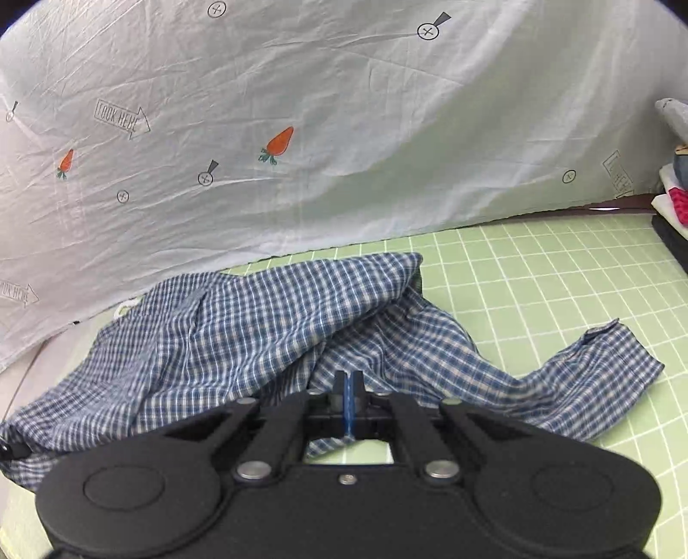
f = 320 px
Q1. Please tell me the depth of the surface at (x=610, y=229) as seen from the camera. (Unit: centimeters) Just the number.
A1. 40.0

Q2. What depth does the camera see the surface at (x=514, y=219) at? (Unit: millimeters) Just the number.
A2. 469

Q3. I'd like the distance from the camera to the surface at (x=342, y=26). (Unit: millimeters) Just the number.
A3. 306

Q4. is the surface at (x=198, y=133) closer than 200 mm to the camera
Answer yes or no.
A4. no

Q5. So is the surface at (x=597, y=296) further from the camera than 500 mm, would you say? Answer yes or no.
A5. no

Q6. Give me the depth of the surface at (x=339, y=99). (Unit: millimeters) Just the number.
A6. 381

